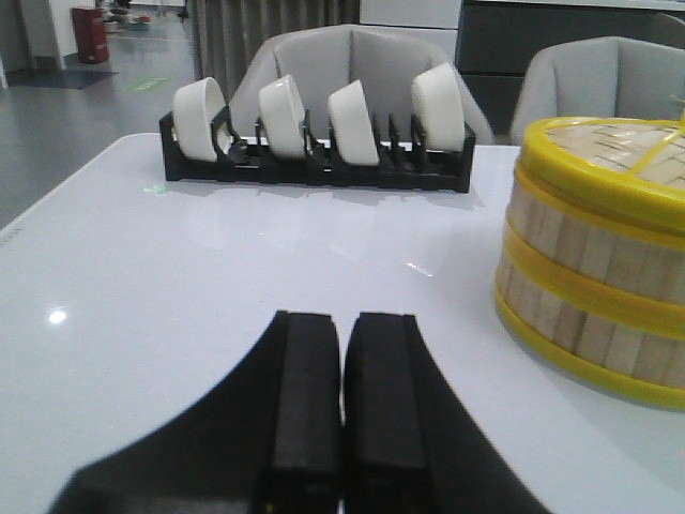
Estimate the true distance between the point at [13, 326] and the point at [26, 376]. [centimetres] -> Estimated: 6.7 centimetres.
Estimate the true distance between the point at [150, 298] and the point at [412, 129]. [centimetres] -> Estimated: 45.7 centimetres.
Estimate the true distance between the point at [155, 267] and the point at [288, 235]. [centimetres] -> Estimated: 14.0 centimetres.
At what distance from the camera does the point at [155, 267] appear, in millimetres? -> It's about 493 millimetres away.
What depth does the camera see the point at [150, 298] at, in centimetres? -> Somewhere near 44.5 centimetres.
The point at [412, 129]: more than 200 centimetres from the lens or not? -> no
